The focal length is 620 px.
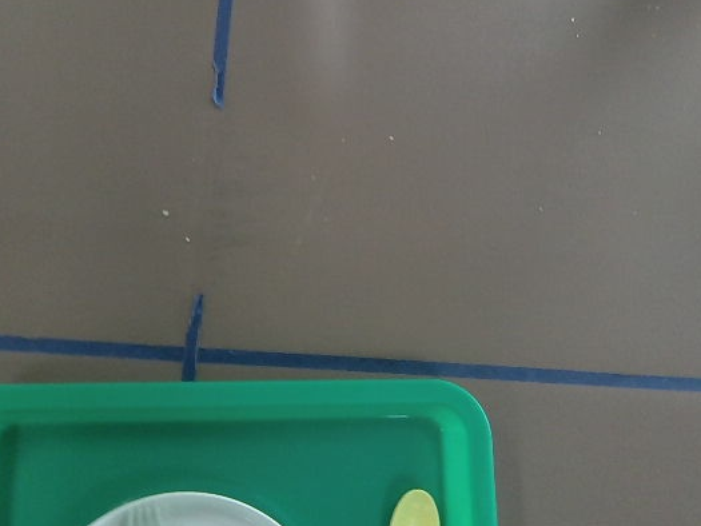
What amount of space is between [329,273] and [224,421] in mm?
120

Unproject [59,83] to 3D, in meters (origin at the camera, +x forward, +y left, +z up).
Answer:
(0.434, 0.204, 0.126)

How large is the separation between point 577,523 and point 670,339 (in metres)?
0.149

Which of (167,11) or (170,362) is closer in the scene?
(170,362)

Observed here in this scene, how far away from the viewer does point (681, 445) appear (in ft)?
1.444

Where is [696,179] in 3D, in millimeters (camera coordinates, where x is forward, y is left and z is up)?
(479, -268, 65)

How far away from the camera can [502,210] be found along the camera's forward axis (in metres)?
0.456

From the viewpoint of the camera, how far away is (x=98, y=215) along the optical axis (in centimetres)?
42.1

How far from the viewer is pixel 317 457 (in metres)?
0.409

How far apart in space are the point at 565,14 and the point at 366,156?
20.5 cm

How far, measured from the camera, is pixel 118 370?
1.329 ft

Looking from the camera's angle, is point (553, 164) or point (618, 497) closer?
point (618, 497)

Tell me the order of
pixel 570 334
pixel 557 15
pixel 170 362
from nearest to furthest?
pixel 170 362 → pixel 570 334 → pixel 557 15

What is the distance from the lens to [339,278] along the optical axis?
1.420 feet

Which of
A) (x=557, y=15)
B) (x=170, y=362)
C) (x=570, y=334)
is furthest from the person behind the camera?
(x=557, y=15)

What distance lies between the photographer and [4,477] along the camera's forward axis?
386 mm

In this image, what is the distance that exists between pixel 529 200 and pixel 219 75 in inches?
9.63

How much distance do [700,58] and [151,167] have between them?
439mm

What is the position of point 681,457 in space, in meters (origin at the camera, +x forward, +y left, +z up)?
(0.438, -0.234, -0.137)

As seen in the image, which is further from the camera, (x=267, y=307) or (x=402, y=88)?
(x=402, y=88)

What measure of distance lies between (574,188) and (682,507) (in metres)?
0.237

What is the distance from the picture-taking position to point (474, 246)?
449 millimetres

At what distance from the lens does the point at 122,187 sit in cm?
42.6
